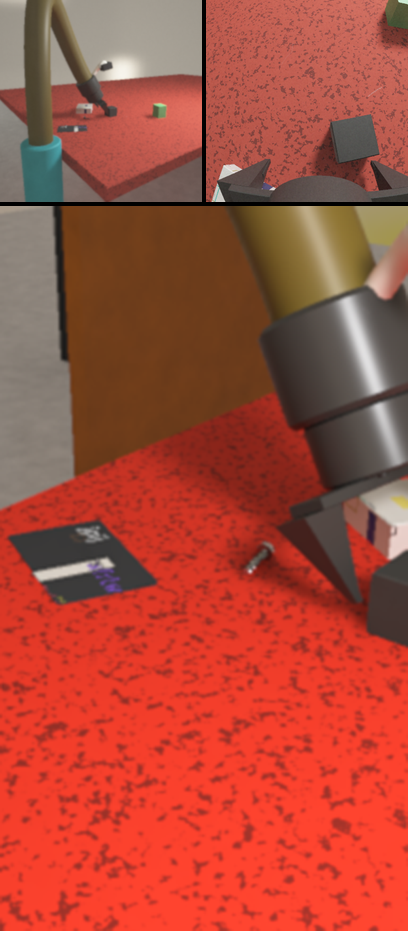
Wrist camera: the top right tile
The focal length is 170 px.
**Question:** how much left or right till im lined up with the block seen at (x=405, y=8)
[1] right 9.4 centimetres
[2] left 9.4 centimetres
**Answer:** 1

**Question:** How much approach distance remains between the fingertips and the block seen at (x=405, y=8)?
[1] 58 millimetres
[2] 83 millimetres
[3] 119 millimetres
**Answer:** 1

